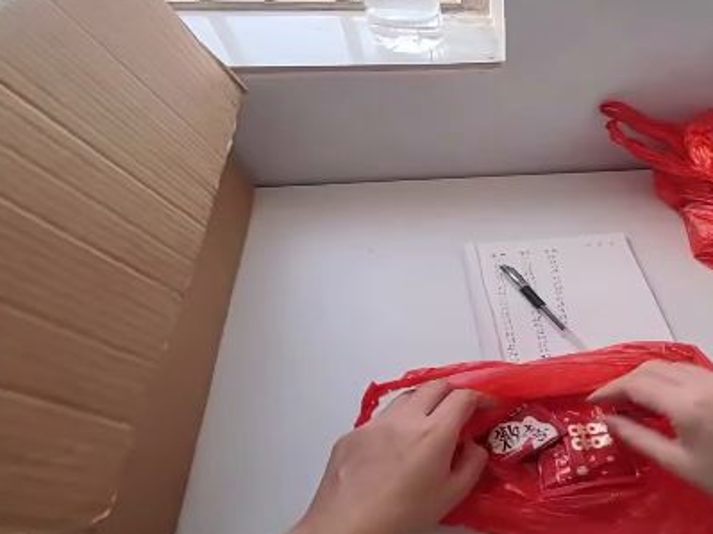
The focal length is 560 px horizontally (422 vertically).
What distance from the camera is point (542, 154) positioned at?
0.617m

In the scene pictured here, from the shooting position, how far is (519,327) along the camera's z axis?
443 millimetres

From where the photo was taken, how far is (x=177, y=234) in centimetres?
37.3

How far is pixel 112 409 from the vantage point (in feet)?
0.953

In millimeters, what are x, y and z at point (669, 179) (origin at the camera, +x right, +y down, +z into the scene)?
(313, -124, 524)

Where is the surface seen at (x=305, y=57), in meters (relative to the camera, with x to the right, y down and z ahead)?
(-0.046, -0.302, 0.688)

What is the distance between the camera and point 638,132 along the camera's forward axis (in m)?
0.505

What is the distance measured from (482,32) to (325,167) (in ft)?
0.882

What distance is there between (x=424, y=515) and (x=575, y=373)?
0.152 meters

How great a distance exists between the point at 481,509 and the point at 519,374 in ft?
0.375

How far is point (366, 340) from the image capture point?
665 millimetres

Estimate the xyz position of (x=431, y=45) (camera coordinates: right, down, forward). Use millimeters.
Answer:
(69, -269, 540)

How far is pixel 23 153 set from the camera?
0.312m

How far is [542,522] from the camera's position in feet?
1.012

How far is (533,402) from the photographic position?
374 millimetres

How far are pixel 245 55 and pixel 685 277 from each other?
0.578 m
